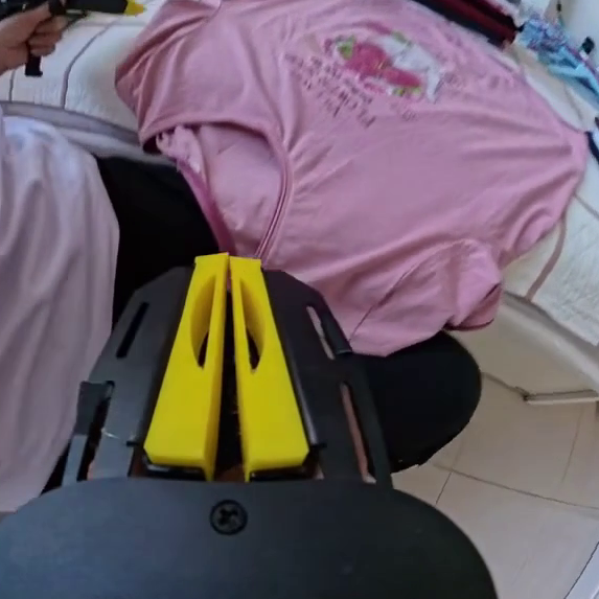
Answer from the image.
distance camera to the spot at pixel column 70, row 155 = 21 cm
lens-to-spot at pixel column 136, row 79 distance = 29 cm
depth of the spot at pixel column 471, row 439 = 87 cm
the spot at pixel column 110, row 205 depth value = 24 cm
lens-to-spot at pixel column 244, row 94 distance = 30 cm
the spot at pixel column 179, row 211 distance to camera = 28 cm
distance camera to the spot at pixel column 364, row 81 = 31 cm
